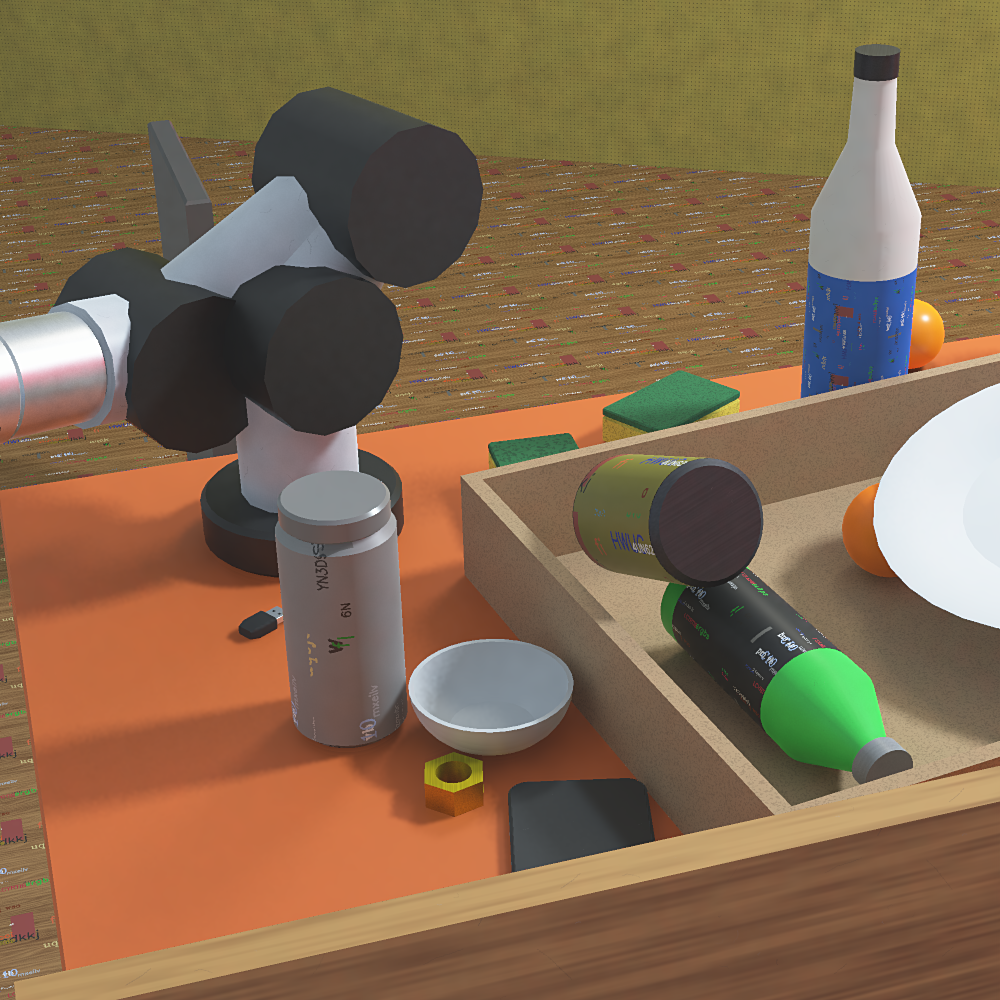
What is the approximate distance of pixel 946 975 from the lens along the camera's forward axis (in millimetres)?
751

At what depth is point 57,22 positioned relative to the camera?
14.914 ft

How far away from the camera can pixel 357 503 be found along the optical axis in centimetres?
102.0

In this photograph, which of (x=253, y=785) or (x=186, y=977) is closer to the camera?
(x=186, y=977)

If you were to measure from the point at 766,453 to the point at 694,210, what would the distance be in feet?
9.245

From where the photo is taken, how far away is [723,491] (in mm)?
1057

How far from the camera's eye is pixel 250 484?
49.56 inches

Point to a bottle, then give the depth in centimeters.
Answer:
(863, 245), 127.4 centimeters

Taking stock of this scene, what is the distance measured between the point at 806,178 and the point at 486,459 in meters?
2.979

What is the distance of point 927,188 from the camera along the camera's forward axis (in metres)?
4.124

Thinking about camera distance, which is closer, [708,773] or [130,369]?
[708,773]

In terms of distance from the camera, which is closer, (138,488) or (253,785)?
(253,785)

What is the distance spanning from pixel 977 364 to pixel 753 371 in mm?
1966

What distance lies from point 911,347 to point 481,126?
3013 mm

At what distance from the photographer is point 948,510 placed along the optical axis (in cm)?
117.7

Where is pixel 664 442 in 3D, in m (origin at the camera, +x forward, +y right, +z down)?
(1.254, 0.111, -0.039)

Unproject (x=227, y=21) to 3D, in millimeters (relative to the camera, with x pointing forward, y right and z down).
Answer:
(4424, -649, -1139)

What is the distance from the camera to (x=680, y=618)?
1.114 m
